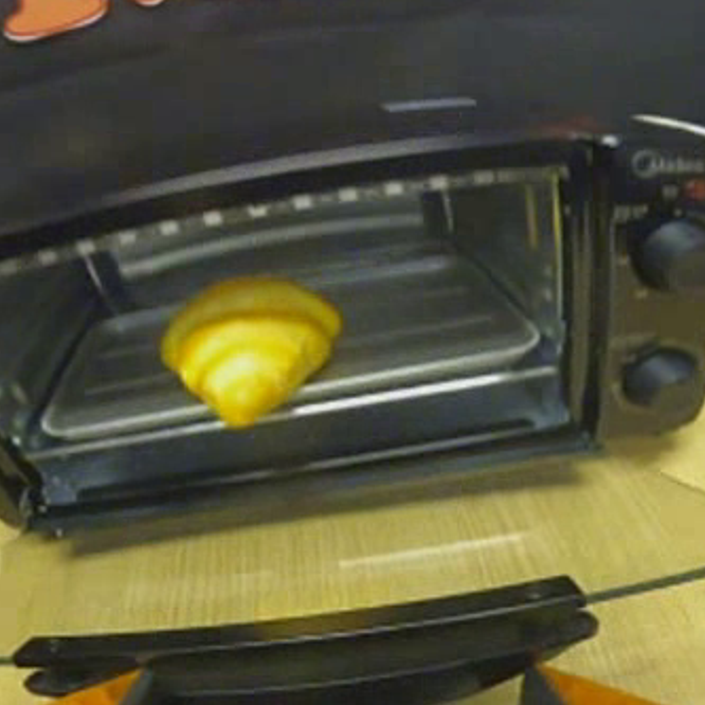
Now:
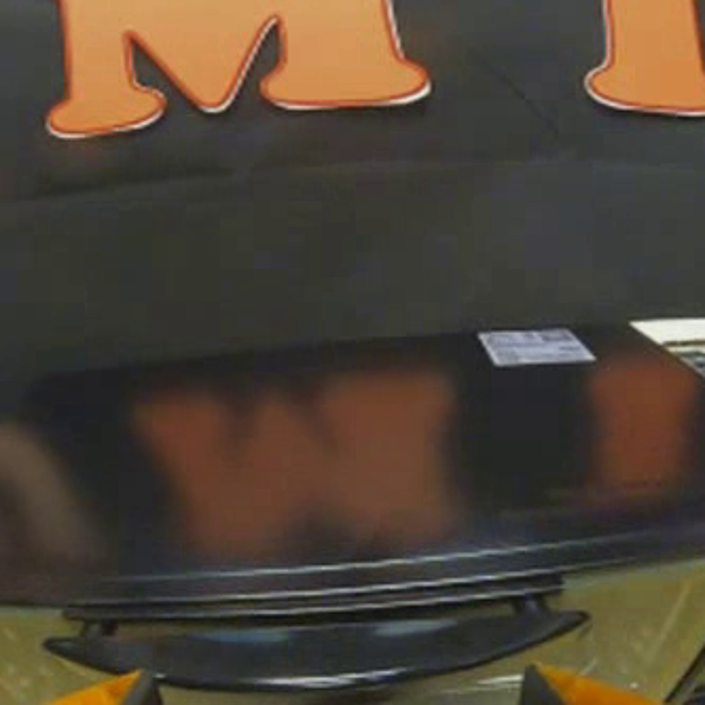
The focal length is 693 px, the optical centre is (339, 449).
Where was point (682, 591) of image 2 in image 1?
[533, 199]
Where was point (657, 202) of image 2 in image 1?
[566, 46]
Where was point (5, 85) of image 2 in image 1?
out of view
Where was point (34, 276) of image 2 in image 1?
[2, 166]
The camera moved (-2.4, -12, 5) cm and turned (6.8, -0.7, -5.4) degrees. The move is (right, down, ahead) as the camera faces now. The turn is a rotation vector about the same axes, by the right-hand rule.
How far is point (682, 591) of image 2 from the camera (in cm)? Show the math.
In image 1: (533, 199)
Lens distortion: too large to triangulate
Estimated depth: about 19.2 cm
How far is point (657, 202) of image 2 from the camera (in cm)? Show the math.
In image 1: (566, 46)
Lens distortion: too large to triangulate
Estimated depth: about 63.2 cm
